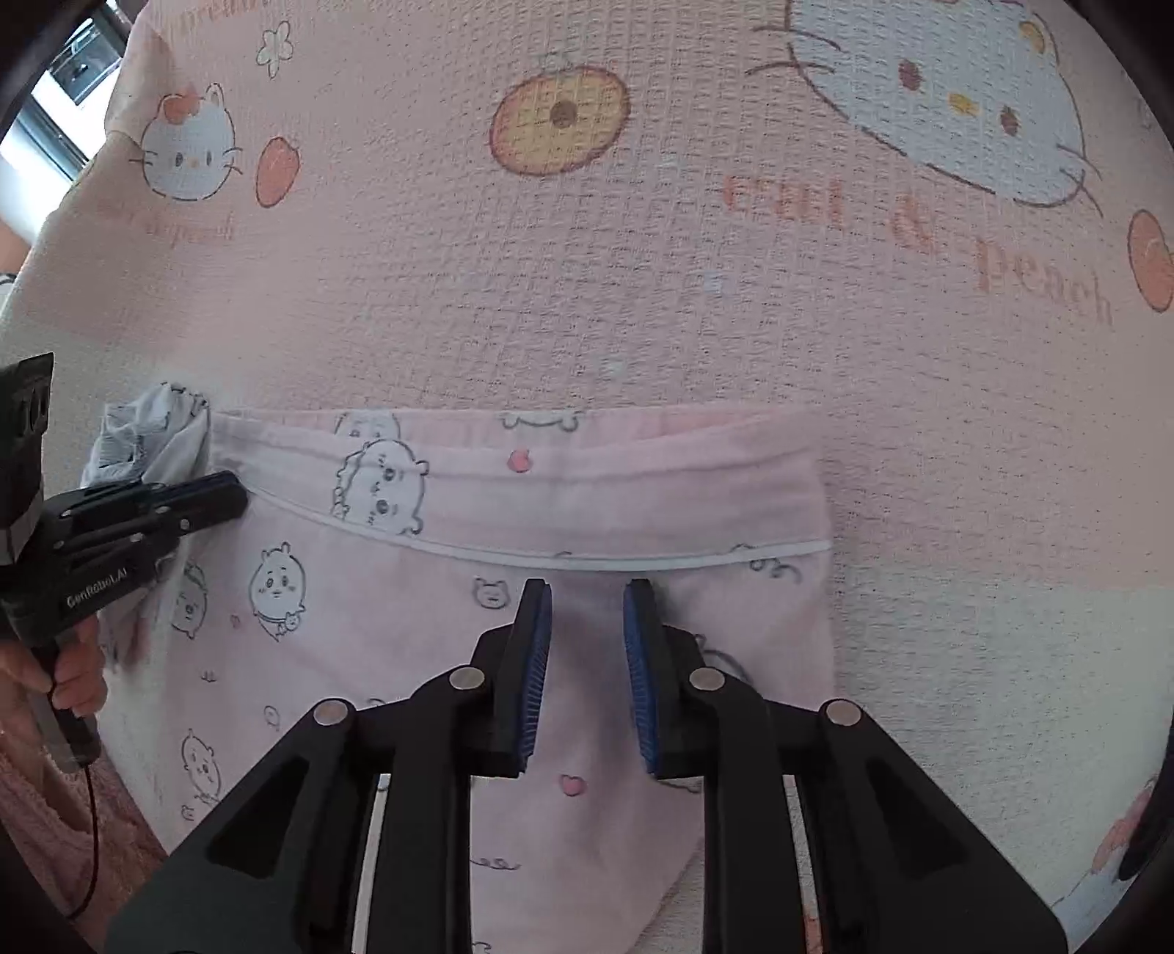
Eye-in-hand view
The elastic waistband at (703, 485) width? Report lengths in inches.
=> 1.9 inches
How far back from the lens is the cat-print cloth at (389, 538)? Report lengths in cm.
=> 14.7 centimeters
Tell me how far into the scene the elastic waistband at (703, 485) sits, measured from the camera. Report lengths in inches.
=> 4.7 inches
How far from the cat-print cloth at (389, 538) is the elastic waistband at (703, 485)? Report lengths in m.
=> 0.105 meters
